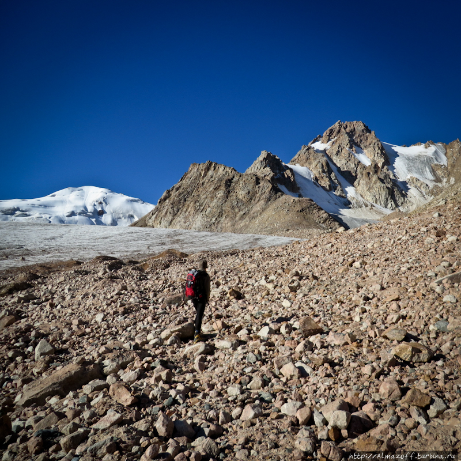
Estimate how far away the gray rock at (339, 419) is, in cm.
291.4
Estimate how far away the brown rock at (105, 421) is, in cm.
335.4
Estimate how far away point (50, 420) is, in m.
3.46
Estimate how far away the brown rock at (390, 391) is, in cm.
322.5
